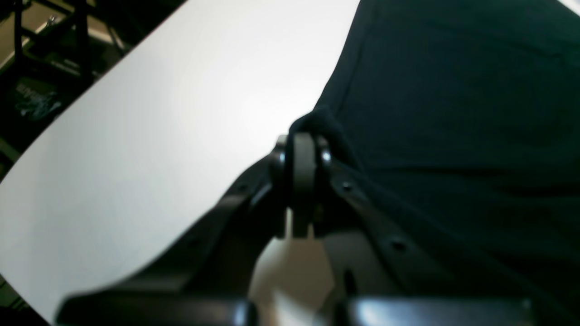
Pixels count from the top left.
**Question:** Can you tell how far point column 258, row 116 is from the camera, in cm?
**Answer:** 21.8 centimetres

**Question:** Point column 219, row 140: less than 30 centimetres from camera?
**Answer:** Yes

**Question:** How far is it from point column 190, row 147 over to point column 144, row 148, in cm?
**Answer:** 4.0 centimetres

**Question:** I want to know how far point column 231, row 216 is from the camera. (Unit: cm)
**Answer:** 7.1 centimetres

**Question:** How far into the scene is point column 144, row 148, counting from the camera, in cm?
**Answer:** 20.7 centimetres

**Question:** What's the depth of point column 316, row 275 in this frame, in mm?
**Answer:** 154 millimetres

